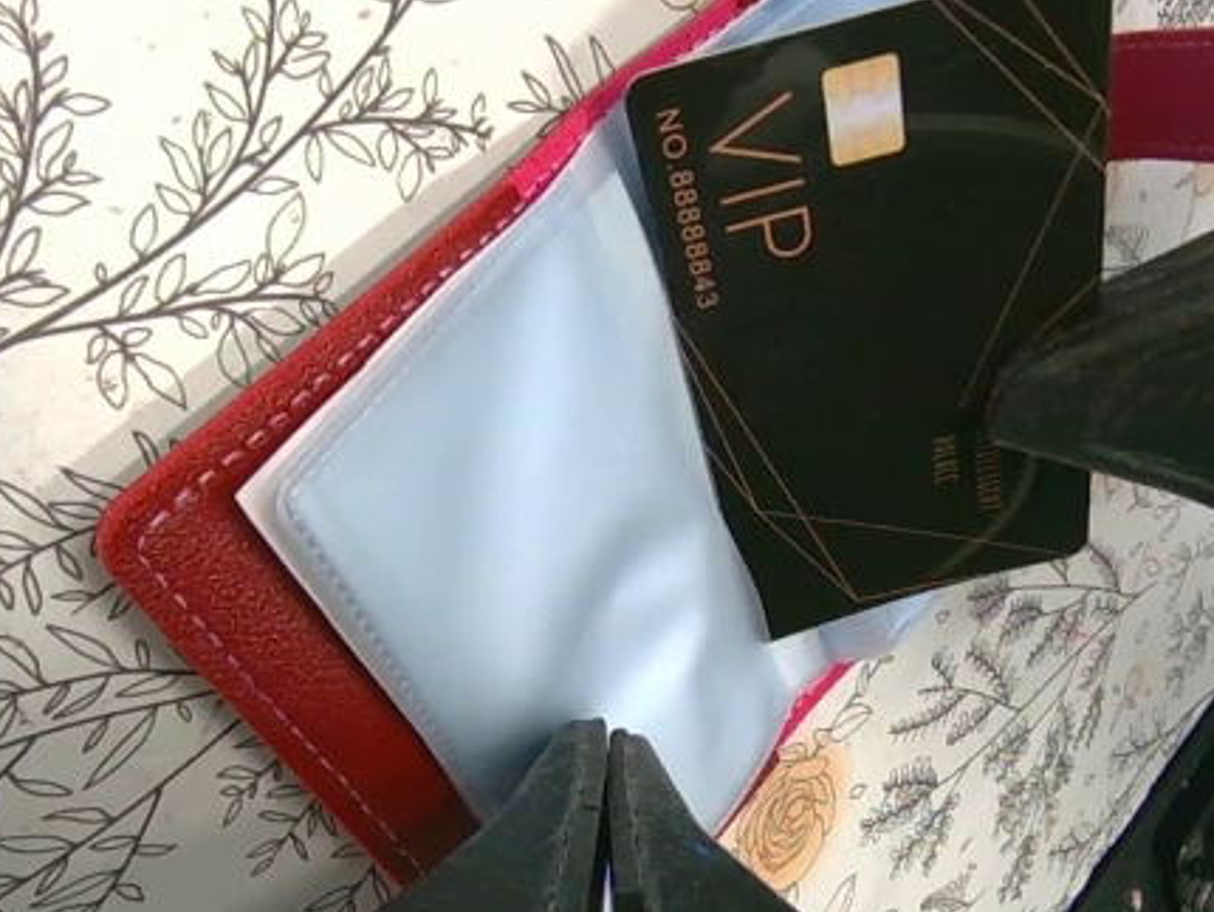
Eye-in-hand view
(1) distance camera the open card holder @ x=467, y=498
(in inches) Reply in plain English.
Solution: From the lens, the open card holder @ x=467, y=498 is about 5.0 in away.
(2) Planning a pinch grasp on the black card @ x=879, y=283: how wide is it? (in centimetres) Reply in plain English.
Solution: The width across the black card @ x=879, y=283 works out to 5.4 cm.
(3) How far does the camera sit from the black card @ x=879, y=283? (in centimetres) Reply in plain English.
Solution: The camera sees the black card @ x=879, y=283 at a depth of 14.0 cm.
